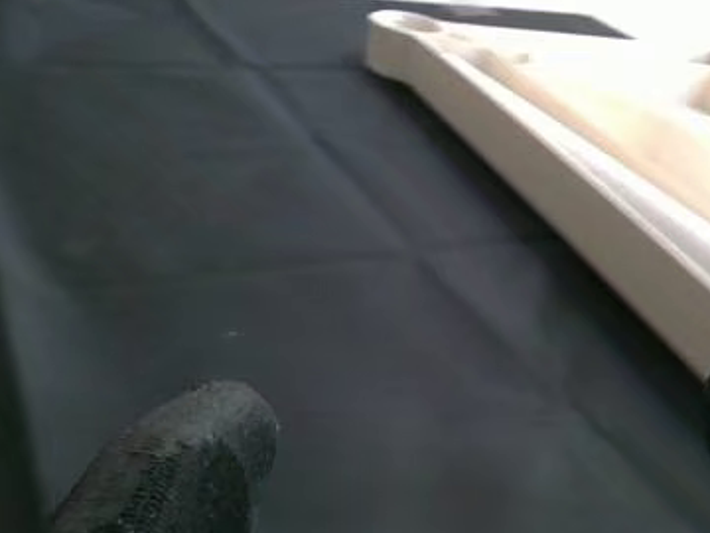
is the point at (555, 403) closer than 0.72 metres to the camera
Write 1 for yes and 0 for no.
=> 1
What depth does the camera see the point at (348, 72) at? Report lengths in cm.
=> It's about 59.5 centimetres away.
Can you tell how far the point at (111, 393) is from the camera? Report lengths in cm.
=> Estimated at 27.2 centimetres.
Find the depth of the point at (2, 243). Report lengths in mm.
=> It's roughly 338 millimetres from the lens.
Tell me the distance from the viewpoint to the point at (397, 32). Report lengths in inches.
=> Close to 23.0 inches.
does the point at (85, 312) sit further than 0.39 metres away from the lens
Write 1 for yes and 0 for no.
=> 0
